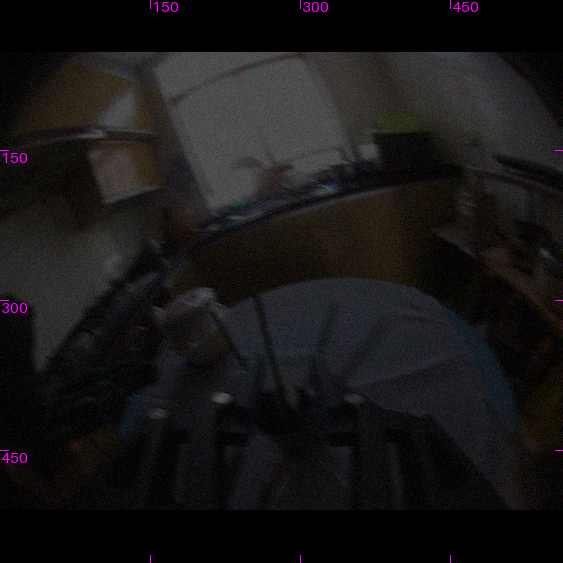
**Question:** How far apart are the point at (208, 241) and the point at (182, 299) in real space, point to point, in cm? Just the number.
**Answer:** 69.5

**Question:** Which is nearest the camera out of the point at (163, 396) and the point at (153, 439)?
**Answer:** point at (153, 439)

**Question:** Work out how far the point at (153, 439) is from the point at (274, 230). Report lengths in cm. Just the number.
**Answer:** 109.2

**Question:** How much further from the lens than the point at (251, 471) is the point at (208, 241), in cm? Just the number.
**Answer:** 83.1

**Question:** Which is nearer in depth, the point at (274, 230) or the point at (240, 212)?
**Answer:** point at (274, 230)

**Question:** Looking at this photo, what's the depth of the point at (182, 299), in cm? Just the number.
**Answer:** 49.8

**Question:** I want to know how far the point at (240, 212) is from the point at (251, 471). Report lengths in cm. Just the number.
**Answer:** 153.1

